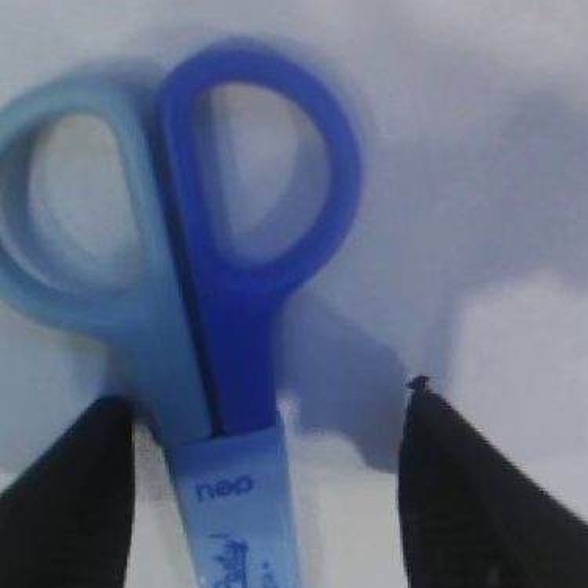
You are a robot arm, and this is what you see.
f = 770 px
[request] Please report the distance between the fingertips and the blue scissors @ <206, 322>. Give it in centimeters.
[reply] 2.6
